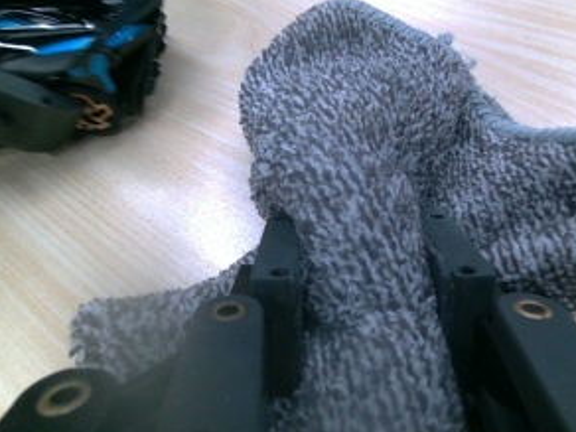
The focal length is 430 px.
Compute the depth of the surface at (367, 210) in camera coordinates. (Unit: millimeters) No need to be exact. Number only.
85
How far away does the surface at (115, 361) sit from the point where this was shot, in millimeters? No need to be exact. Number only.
81
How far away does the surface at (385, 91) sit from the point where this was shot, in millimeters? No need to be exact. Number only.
106
